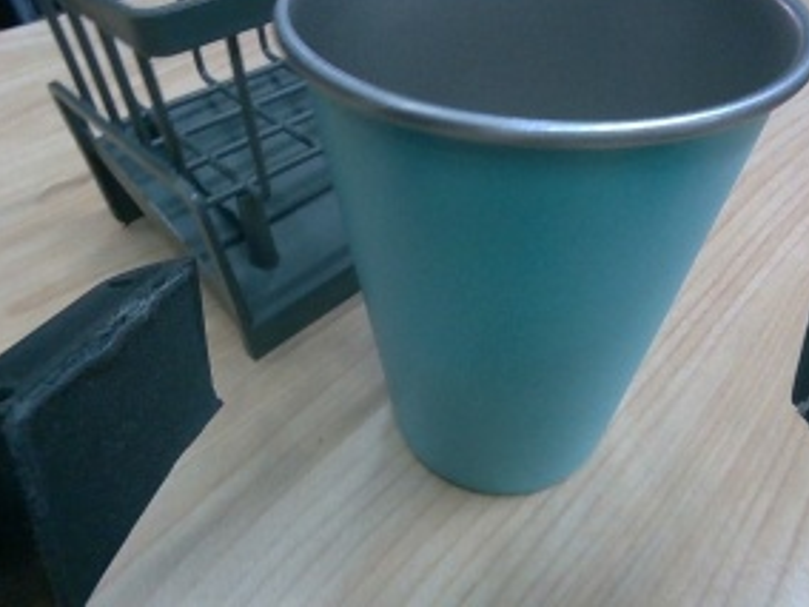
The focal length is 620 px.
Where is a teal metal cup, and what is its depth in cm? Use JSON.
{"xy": [551, 69], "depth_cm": 14.5}
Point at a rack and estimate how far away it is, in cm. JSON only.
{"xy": [203, 152], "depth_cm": 21.2}
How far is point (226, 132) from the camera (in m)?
0.232
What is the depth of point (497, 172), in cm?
8.0
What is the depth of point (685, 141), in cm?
7.8
